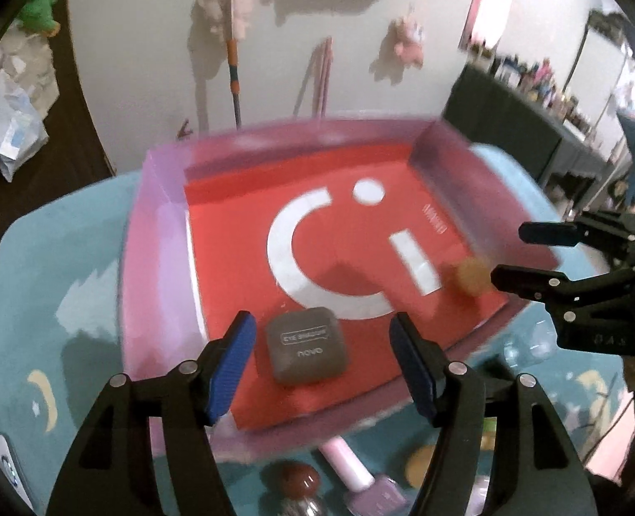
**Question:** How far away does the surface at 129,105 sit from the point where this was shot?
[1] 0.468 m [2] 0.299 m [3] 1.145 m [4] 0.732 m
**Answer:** 4

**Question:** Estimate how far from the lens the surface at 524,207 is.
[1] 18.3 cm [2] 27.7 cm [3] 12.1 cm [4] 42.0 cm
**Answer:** 1

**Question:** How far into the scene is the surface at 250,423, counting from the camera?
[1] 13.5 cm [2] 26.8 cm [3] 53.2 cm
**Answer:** 1

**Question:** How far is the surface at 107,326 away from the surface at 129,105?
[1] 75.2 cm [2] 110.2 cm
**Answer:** 2

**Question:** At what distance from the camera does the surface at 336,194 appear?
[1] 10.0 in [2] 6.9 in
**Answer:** 1

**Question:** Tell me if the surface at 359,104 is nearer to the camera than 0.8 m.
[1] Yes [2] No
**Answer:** 2

